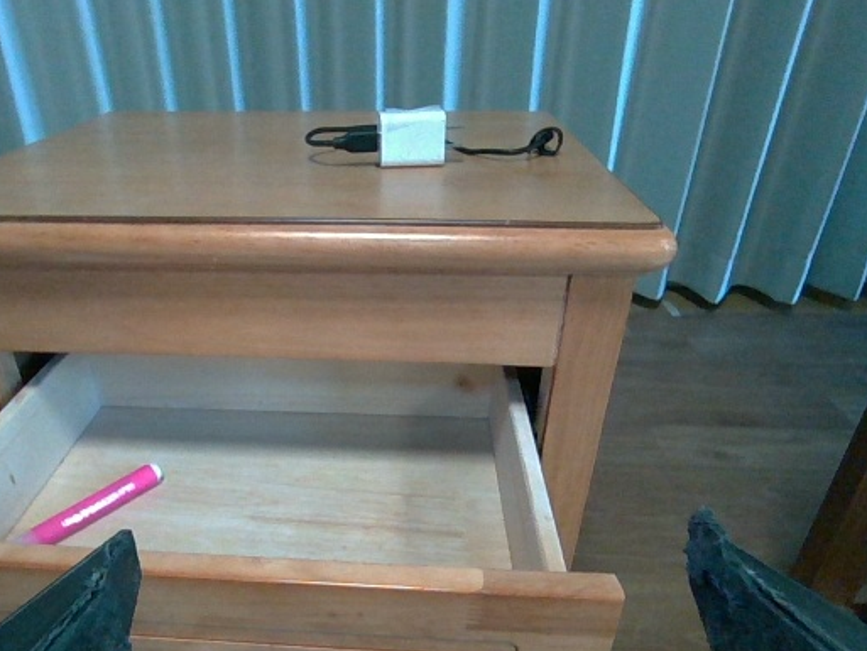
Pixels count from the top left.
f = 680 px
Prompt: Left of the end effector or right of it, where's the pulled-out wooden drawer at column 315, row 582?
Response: Left.

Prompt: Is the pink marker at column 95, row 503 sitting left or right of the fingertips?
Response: Left.

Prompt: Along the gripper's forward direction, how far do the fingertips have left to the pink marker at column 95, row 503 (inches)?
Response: 11.3 in.

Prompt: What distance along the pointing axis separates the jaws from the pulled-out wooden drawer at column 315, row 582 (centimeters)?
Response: 12.3 cm.

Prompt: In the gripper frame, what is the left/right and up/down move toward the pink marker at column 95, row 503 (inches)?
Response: Left: 7.2 in and down: 8.8 in.

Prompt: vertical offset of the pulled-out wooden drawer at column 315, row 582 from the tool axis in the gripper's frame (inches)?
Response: Down: 5.2 in.

